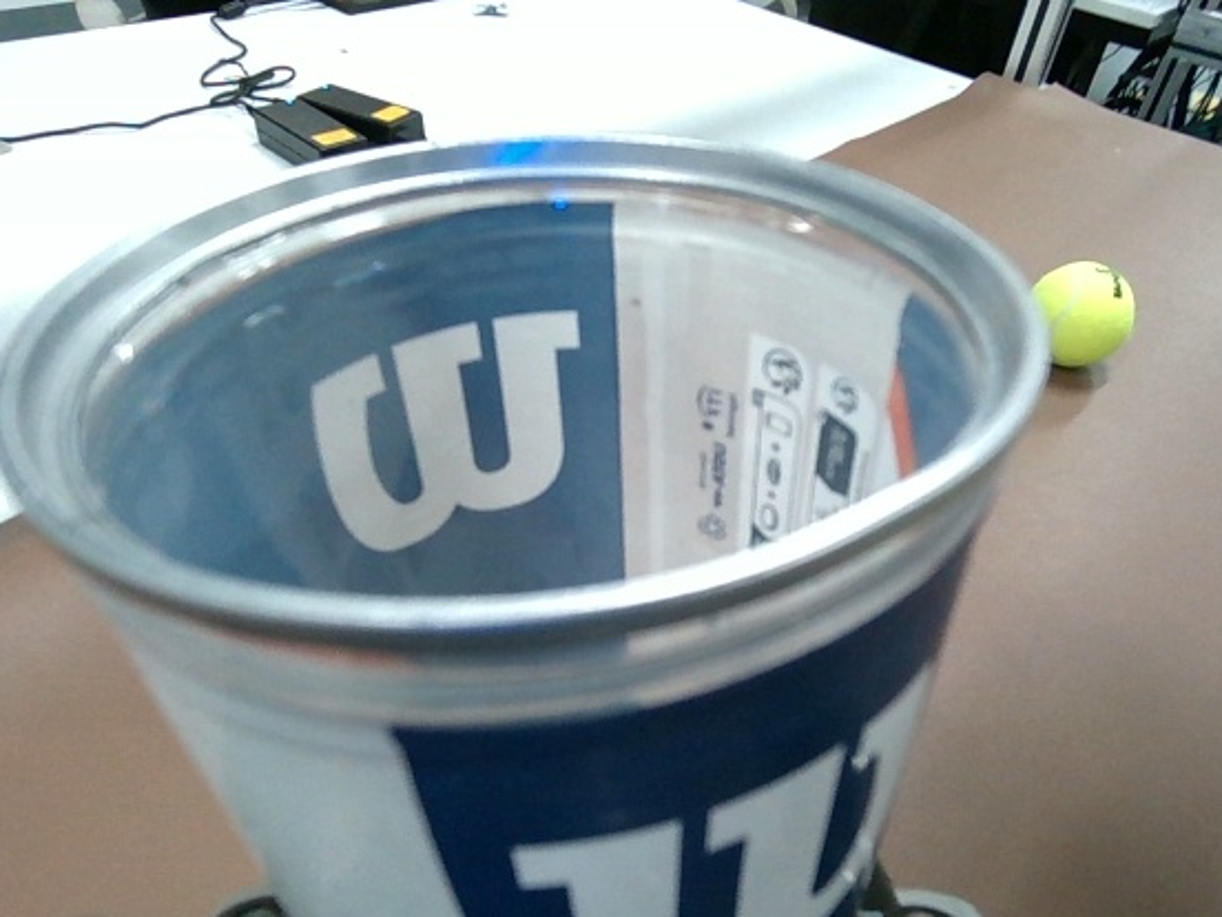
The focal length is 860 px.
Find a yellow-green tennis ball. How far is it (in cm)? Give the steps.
Pixel: (1085, 297)
Edges: (1075, 262), (1102, 360)
Size in pixels = sqrt((1102 - 1075)^2 + (360 - 262)^2) = 102 px
Actual size: about 6.6 cm
Distance = focal length * actual size / size in pixels = 860 * 6.6 / 102 = 55.6 cm
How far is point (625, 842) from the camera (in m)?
0.06
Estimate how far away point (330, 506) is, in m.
0.12
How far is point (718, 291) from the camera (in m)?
0.12
